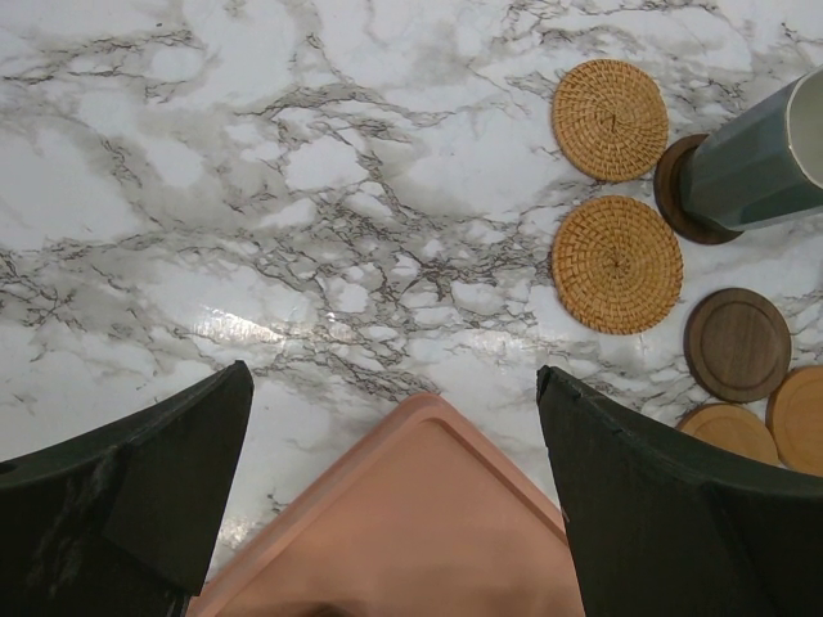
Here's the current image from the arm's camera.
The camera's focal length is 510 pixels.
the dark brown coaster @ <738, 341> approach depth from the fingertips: 15 cm
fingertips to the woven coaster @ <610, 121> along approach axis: 29 cm
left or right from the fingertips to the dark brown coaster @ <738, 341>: right
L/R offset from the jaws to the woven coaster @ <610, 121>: right 16 cm
